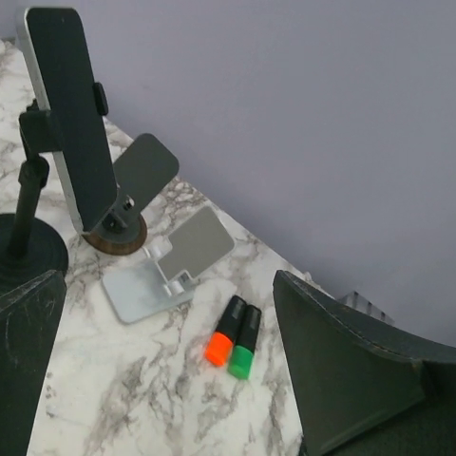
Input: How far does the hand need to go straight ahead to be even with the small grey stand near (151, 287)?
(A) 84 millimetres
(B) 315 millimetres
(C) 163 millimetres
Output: (C) 163 millimetres
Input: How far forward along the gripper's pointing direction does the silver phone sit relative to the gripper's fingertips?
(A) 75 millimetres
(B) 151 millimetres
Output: (B) 151 millimetres
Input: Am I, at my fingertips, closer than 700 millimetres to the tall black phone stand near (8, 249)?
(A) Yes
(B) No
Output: (A) Yes
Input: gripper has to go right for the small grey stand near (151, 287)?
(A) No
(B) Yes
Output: (A) No
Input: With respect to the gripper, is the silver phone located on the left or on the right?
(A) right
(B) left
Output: (B) left
